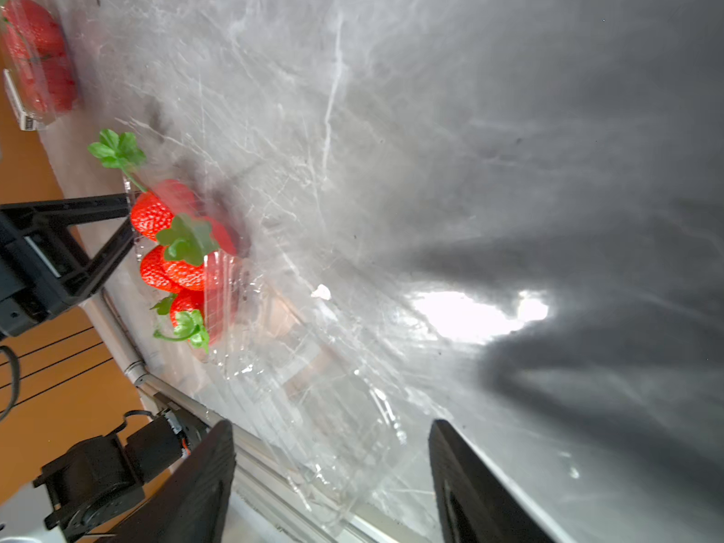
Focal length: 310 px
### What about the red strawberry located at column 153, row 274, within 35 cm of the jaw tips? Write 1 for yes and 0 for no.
1

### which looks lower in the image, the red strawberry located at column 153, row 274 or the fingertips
the fingertips

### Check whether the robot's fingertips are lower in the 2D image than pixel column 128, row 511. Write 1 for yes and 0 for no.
0

